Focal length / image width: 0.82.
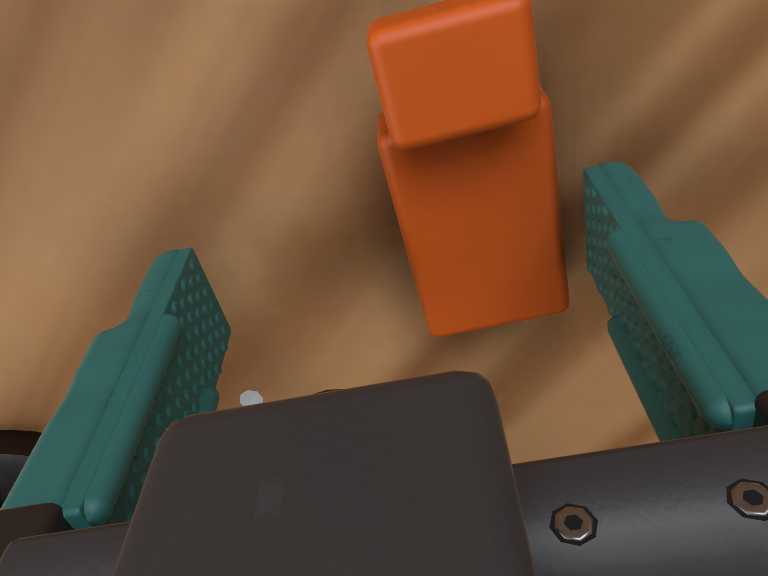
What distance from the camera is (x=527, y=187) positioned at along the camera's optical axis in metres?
0.142

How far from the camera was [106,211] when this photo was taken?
6.46 inches

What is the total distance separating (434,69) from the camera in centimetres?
11.5

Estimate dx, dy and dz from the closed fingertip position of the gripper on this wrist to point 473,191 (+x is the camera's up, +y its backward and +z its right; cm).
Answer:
(1.4, 1.5, 1.8)

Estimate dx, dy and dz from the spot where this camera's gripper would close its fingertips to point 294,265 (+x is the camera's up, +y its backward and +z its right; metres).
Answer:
(-0.002, -0.017, -0.027)

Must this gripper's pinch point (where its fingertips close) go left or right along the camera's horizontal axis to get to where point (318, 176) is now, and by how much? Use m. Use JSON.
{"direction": "left", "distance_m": 0.019}

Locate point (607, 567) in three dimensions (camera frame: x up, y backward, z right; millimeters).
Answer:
(-27, -61, 22)

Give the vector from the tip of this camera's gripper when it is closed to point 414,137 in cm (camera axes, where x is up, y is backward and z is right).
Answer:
(2.1, 3.6, 0.4)

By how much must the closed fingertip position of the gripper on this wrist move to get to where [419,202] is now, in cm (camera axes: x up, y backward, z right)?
(1.1, 1.4, 0.6)

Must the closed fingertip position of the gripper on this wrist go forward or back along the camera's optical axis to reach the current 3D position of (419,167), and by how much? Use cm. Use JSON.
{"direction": "back", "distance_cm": 1.9}

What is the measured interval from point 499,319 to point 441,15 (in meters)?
0.081

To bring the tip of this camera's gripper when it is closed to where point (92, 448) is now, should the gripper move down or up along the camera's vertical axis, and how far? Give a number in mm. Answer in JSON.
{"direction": "down", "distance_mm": 35}

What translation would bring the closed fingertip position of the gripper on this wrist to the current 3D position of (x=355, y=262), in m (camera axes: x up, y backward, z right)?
(-0.001, -0.017, -0.010)

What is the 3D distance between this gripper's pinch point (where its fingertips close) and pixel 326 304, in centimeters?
3.4

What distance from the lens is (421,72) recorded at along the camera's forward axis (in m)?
0.115

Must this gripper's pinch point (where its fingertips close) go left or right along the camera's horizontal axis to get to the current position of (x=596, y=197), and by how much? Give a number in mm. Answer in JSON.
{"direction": "right", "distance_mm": 44}

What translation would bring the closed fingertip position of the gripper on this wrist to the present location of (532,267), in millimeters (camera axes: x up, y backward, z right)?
(-3, 3, 34)

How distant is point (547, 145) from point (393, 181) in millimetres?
34

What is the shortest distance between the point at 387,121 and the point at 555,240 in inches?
2.13

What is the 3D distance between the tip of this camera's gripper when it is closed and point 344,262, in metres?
0.021
